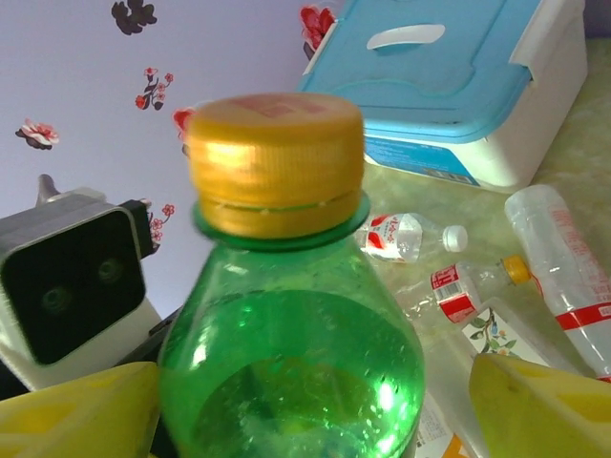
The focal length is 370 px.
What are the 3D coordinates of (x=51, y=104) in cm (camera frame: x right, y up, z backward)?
(-34.9, 17.0, -50.0)

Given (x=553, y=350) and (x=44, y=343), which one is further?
(x=553, y=350)

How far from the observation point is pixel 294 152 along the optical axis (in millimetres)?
65

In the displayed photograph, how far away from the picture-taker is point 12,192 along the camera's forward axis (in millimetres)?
513

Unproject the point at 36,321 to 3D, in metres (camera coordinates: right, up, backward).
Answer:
(-0.079, -0.027, -0.107)

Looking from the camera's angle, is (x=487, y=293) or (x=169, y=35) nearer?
(x=487, y=293)

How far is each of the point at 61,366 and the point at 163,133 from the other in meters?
0.53

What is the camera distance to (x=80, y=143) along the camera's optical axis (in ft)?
1.75

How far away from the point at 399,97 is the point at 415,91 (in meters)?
0.02

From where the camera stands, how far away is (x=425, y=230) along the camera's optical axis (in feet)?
1.57

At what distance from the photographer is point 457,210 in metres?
0.50

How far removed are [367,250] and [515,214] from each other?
19.0cm

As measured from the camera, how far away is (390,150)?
51.4 centimetres

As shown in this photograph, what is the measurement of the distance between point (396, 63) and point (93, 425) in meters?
0.45

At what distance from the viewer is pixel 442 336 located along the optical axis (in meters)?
0.41

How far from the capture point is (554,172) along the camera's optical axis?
43.9cm

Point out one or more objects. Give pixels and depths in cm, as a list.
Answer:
- matt yellow cap (275,162): 6.5 cm

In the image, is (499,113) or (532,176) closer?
(499,113)
